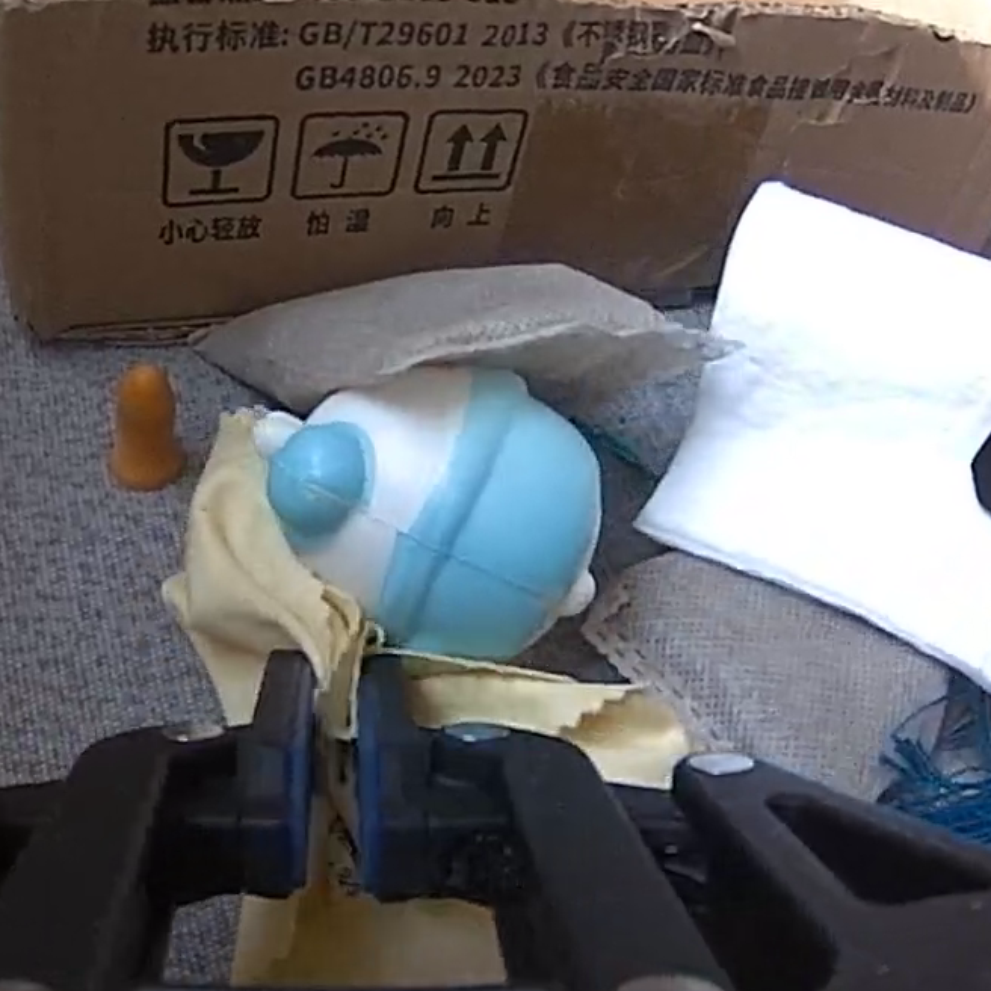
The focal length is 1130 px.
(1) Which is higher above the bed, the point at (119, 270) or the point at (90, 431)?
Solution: The point at (119, 270).
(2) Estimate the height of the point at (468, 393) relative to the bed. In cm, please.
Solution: 4.4 cm.
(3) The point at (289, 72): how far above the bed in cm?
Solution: 6.3 cm.
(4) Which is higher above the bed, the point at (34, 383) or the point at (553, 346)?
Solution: The point at (553, 346).
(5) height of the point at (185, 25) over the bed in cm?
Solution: 7.3 cm.
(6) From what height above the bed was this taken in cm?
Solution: 16.1 cm.
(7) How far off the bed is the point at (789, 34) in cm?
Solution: 7.5 cm.
